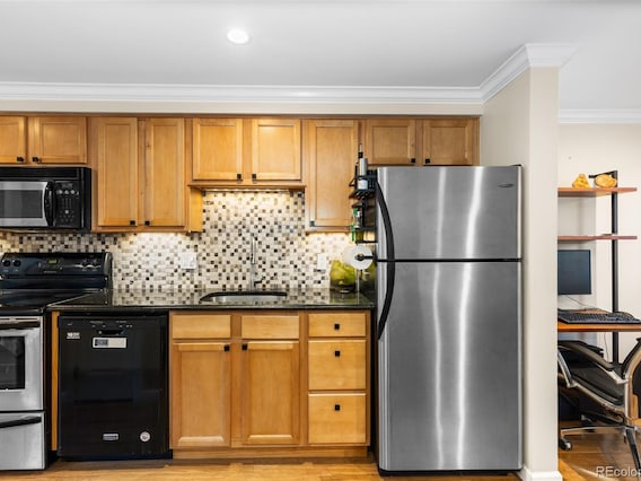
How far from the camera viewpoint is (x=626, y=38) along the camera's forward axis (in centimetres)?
226

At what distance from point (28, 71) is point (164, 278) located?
1593 mm

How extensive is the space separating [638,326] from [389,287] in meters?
1.70

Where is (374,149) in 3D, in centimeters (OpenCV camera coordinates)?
(38, -64, 296)

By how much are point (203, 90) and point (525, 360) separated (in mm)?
2605

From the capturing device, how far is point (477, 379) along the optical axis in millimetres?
2352

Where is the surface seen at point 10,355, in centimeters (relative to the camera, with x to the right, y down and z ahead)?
(-179, 66, 235)

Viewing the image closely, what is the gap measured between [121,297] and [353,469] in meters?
1.85

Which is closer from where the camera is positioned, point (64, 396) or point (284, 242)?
point (64, 396)

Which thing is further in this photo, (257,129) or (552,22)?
(257,129)

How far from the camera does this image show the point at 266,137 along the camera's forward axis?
9.60 ft

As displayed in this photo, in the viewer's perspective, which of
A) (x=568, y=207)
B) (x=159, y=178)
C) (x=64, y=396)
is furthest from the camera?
(x=568, y=207)

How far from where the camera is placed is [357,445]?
254 centimetres

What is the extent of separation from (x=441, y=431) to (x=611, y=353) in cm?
206

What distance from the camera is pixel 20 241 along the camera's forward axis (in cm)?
304

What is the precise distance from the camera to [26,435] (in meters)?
2.36

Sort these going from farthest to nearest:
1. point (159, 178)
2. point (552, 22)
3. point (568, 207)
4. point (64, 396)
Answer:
point (568, 207) > point (159, 178) > point (64, 396) > point (552, 22)

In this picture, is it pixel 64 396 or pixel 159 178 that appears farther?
pixel 159 178

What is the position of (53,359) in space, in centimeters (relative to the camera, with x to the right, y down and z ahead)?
(-158, 71, 242)

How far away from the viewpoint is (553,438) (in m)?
2.35

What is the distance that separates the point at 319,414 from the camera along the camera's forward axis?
251 cm

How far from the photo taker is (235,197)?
319 cm

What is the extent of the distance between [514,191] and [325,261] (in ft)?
4.68
